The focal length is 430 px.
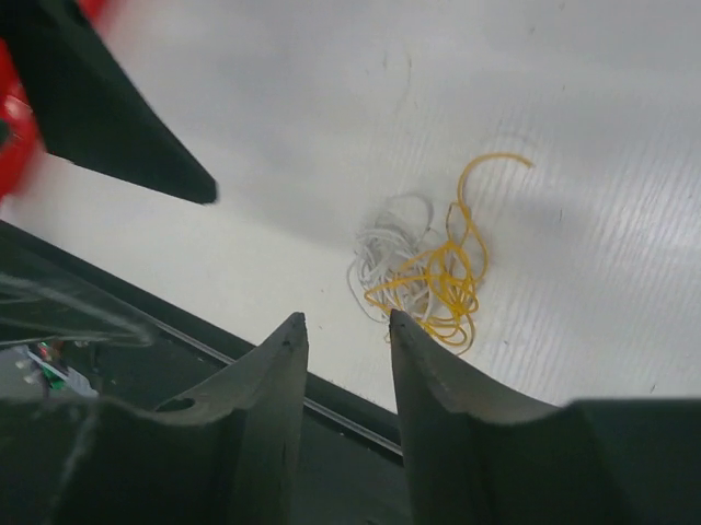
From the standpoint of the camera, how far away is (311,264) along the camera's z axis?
320 millimetres

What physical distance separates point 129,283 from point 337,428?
0.253 m

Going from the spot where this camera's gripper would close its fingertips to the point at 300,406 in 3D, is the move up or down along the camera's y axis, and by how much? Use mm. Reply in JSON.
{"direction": "down", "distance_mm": 24}

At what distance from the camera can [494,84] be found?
0.794ft

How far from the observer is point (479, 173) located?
0.255 metres

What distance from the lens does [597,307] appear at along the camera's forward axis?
0.783 ft

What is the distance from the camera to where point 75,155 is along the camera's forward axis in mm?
182

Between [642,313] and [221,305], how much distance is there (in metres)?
0.305

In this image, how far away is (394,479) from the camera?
1.043ft

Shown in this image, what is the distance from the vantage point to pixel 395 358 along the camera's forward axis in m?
0.134

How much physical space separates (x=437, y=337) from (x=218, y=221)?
0.657 feet

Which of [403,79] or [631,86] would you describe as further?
[403,79]

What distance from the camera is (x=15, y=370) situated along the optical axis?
0.538m

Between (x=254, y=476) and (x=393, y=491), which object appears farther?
(x=393, y=491)

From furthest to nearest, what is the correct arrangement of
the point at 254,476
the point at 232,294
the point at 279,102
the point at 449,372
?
the point at 232,294 > the point at 279,102 > the point at 449,372 > the point at 254,476

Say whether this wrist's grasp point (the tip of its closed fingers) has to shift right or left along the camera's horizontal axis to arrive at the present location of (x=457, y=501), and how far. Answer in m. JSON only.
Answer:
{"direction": "right", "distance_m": 0.018}

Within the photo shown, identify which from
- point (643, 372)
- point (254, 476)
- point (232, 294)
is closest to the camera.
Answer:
point (254, 476)

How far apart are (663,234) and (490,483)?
0.729ft

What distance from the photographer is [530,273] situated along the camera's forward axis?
0.252 metres

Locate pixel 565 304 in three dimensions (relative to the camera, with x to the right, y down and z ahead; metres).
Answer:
(0.124, 0.021, 0.246)

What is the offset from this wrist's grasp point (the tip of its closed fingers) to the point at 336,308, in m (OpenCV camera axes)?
(-0.010, 0.013, 0.168)

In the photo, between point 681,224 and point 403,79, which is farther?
point 403,79

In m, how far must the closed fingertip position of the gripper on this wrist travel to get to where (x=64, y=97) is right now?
0.137

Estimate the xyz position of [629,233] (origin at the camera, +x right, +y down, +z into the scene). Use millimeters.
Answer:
(148, -19, 226)

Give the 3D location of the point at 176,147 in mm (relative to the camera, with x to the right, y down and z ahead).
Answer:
(-71, -49, 173)

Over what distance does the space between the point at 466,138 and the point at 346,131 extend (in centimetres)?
8.0

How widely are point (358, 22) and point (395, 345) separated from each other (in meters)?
0.228
